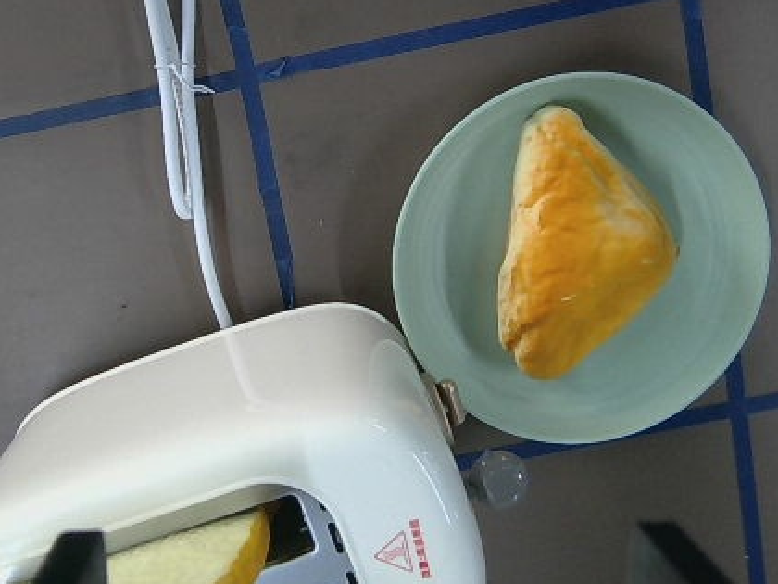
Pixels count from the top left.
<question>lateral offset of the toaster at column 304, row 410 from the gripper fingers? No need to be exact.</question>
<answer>0.01 m left</answer>
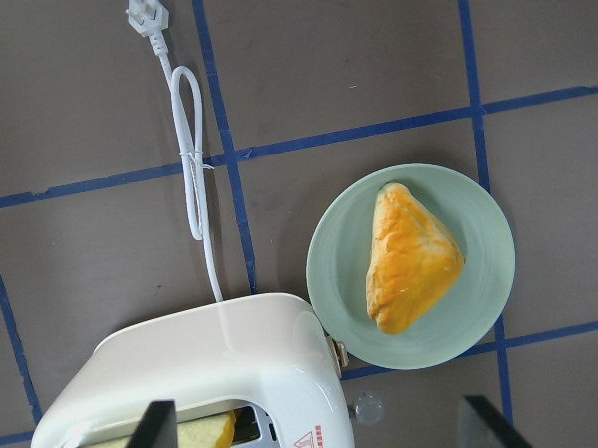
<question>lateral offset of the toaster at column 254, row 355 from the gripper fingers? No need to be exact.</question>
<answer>0.03 m left</answer>
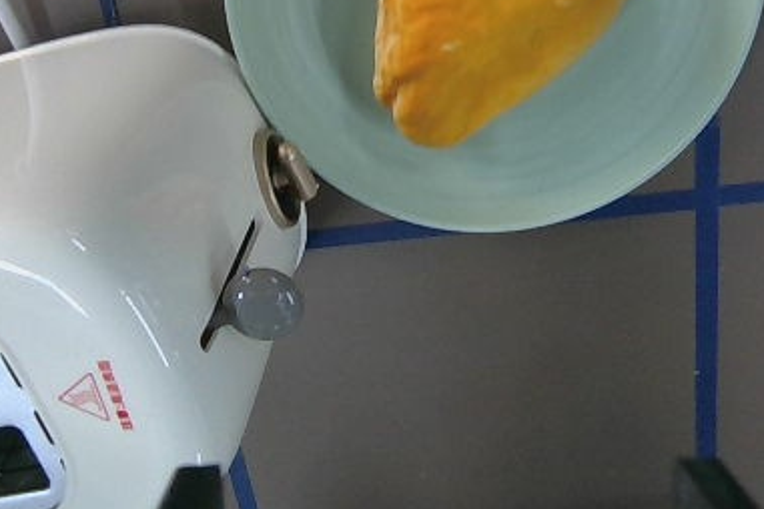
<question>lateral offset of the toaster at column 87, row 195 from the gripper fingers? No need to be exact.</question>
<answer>0.09 m left</answer>
